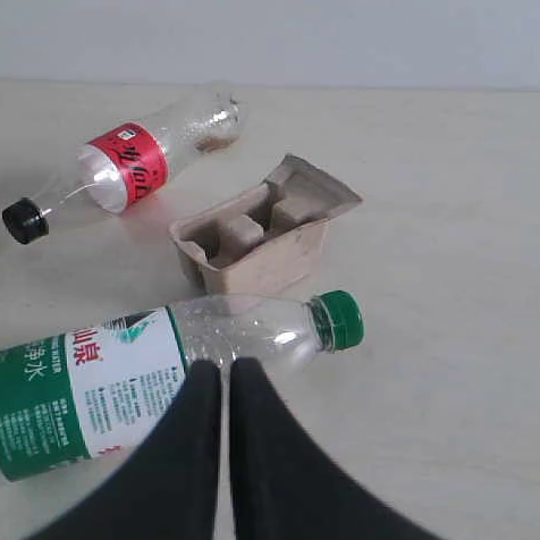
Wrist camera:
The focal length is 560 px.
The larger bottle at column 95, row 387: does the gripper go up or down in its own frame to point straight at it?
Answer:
Down
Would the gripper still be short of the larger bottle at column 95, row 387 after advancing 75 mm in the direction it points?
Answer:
Yes
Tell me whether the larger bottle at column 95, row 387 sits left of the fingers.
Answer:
Yes
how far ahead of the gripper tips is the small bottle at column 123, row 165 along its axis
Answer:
13.1 in
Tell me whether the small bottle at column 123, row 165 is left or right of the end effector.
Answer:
Left
